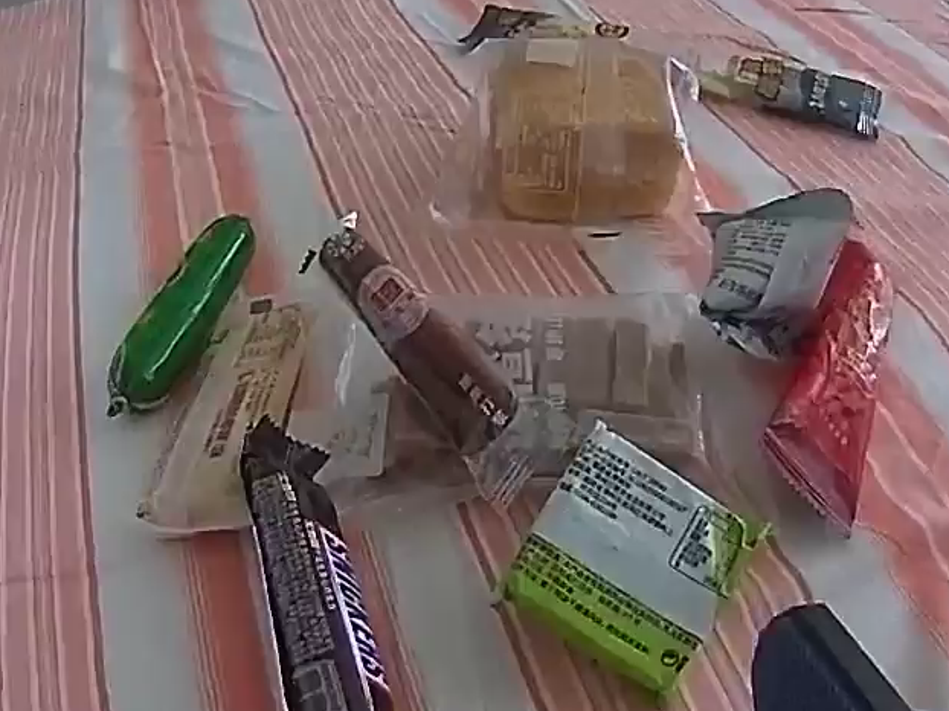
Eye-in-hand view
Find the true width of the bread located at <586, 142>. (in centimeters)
7.4 centimeters
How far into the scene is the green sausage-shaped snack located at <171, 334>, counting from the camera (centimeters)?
31.1 centimeters
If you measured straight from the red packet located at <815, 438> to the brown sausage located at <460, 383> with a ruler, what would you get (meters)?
0.106 meters
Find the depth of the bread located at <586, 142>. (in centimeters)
33.1 centimeters
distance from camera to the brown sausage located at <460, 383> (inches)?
10.1 inches
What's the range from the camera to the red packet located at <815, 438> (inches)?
9.7 inches
